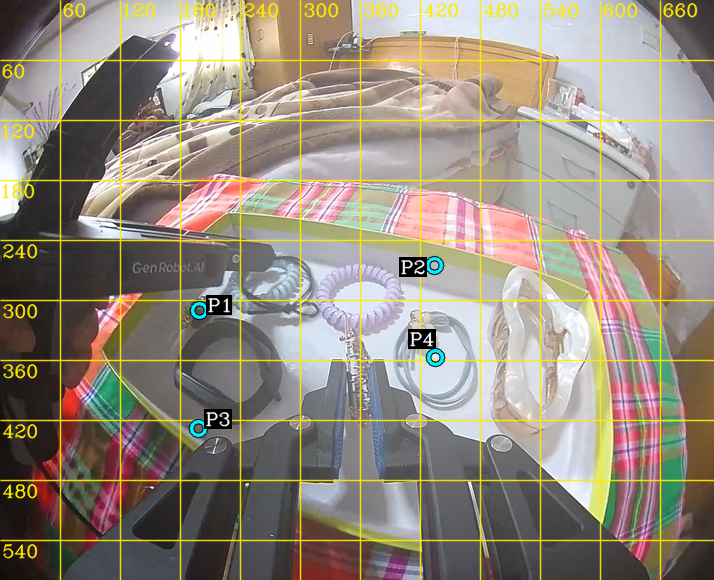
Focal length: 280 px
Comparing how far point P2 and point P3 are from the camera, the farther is point P2.
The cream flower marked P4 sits 14.4 cm from the camera.
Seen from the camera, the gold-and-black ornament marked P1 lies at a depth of 15.5 cm.
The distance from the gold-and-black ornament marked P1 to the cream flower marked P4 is 14.6 cm.
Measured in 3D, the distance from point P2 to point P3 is 16.8 cm.
